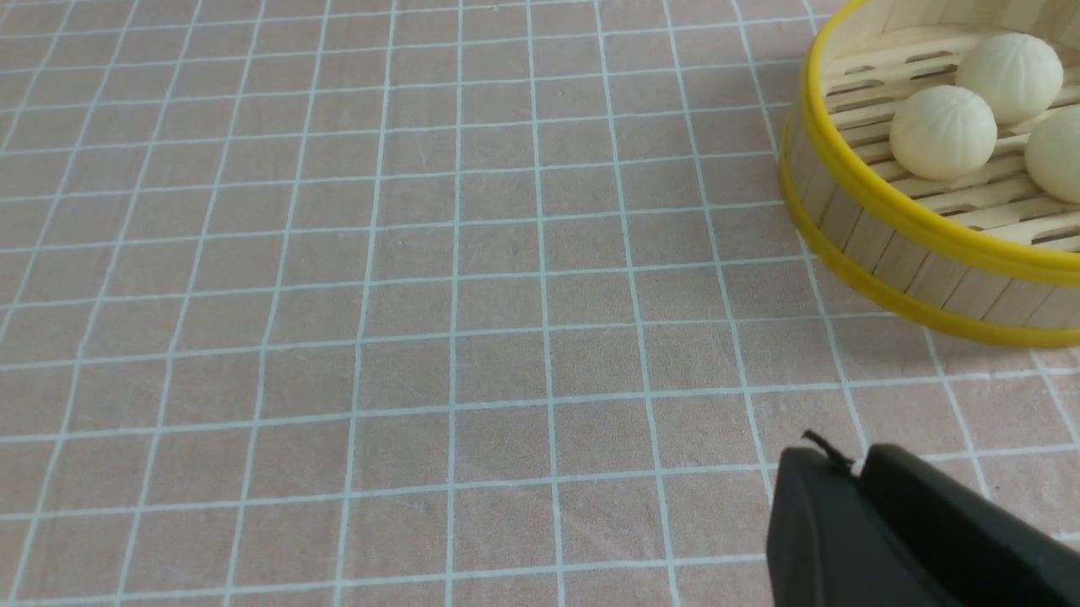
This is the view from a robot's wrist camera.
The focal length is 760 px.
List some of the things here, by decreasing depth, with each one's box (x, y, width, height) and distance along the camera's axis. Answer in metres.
- white round ball: [955, 33, 109, 92]; 0.402 m
- white round ball: [889, 86, 108, 95]; 0.385 m
- yellow round basket: [780, 0, 300, 347]; 0.342 m

